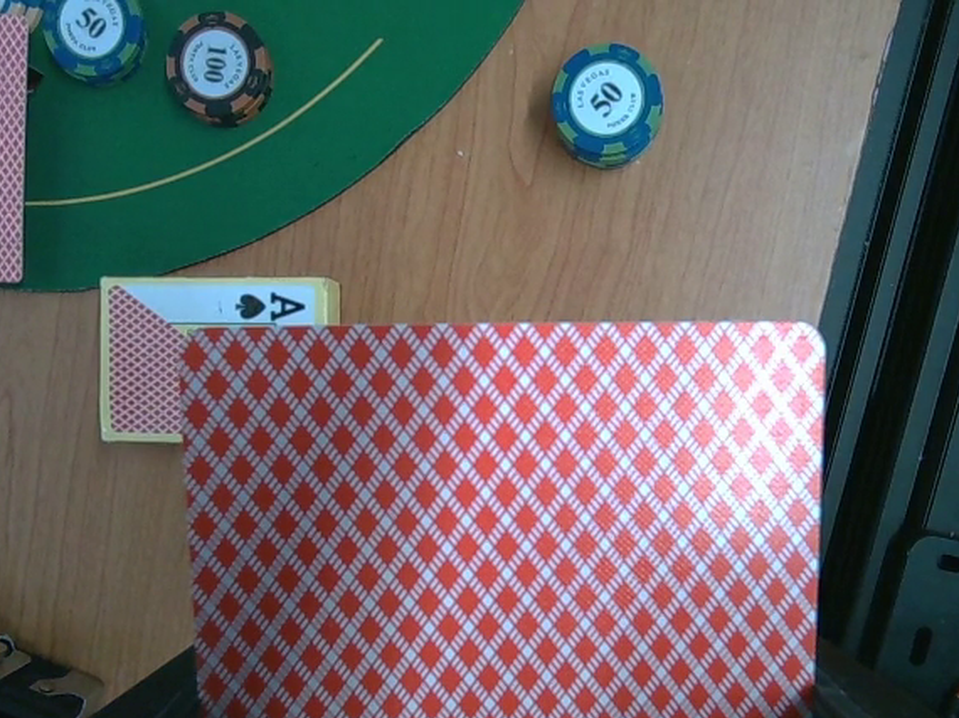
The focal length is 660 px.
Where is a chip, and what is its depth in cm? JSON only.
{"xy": [608, 88], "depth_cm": 23.8}
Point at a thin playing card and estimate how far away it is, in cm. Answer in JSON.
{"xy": [9, 71], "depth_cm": 25.8}
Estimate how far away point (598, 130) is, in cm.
24.0
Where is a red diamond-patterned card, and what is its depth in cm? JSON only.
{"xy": [503, 559], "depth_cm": 6.4}
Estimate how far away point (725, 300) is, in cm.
26.1
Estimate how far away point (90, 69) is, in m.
0.257
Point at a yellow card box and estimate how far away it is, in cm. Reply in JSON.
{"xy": [152, 315], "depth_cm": 25.4}
